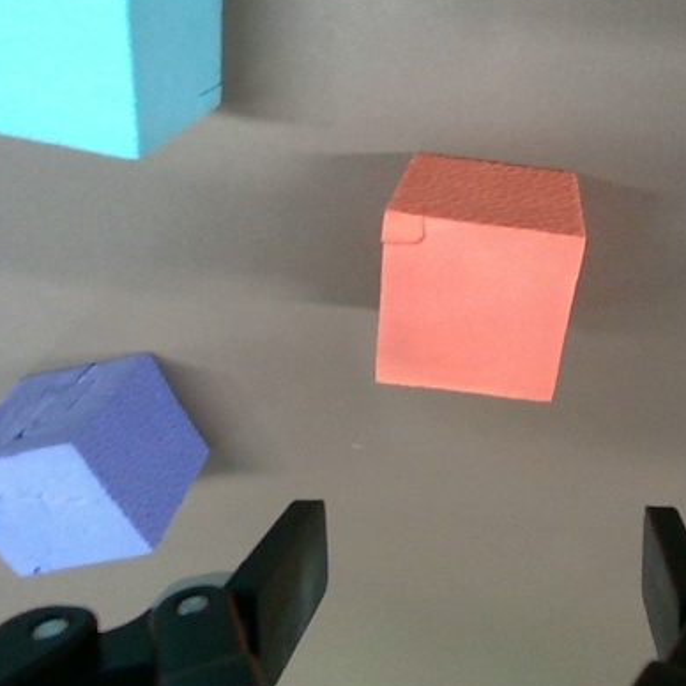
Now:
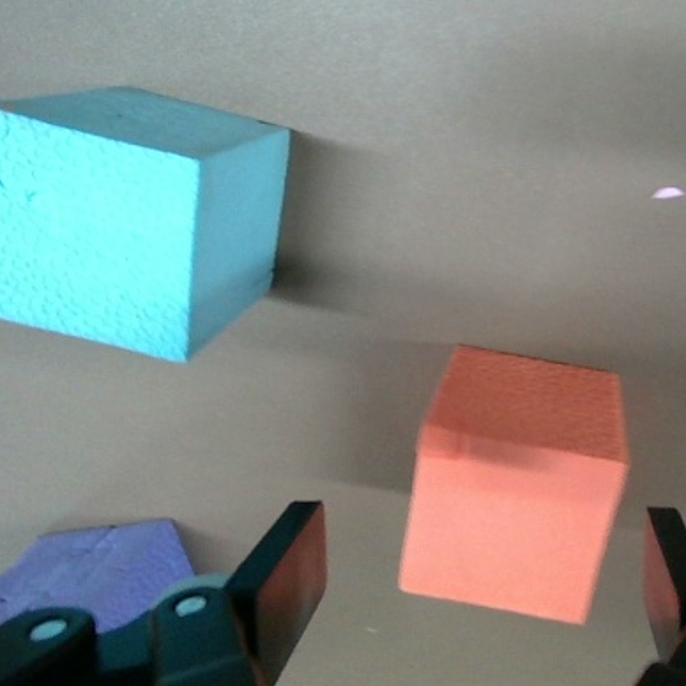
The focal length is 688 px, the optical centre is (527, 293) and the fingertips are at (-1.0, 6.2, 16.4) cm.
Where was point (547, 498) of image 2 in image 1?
[511, 276]
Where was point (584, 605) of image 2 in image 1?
[553, 382]
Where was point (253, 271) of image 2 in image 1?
[199, 76]
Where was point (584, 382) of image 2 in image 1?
[543, 179]
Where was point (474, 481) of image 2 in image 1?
[439, 265]
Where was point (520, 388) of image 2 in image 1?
[480, 183]
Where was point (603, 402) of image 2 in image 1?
[562, 193]
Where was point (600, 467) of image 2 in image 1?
[561, 243]
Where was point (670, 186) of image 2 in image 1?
out of view
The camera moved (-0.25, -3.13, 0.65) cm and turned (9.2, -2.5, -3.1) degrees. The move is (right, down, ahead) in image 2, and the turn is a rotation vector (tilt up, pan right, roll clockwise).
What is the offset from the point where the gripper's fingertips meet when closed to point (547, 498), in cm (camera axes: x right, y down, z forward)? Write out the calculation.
In image 1: (511, 276)
Lens distortion: small
Without the rotation = (511, 276) rotated by (-9.2, 2.5, 3.1) degrees = (539, 387)
Shift in y = 387 - 498 = -111 px
Pixels from centre = 387 - 293 = 94 px
Depth = (focal length * move down - pixels from centre * move ahead) / shift = (688 * (-3.13) - 94 * 0.65) / (-111) = (-2153.44 - 61.1) / (-111) = -2214.54 / (-111) = 20.0 cm
Right of the camera = (x - centre x) * depth / focal length = (547 - 527) * 20.0 / 688 = 0.6 cm
Down from the camera = (y - centre y) * depth / focal length = (498 - 293) * 20.0 / 688 = 6.0 cm
From the fingertips = (right, down, depth) - fingertips = (0.6, 6.0, 20.0) - (-1.0, 6.2, 16.4) = (1.6, -0.2, 3.6) cm
Between the fingers? no
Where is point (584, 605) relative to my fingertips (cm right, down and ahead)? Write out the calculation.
In image 1: (553, 382)
Lens distortion: small
Without the rotation = (553, 382) rotated by (-9.2, 2.5, 3.1) degrees = (577, 500)
Shift in y = 500 - 605 = -105 px
Pixels from centre = 500 - 293 = 207 px
Depth = (focal length * move down - pixels from centre * move ahead) / shift = (688 * (-3.13) - 207 * 0.65) / (-105) = (-2153.44 - 134.55) / (-105) = -2287.99 / (-105) = 21.8 cm
Right of the camera = (x - centre x) * depth / focal length = (584 - 527) * 21.8 / 688 = 1.8 cm
Down from the camera = (y - centre y) * depth / focal length = (605 - 293) * 21.8 / 688 = 9.9 cm
From the fingertips = (right, down, depth) - fingertips = (1.8, 9.9, 21.8) - (-1.0, 6.2, 16.4) = (2.8, 3.7, 5.4) cm
Between the fingers? no
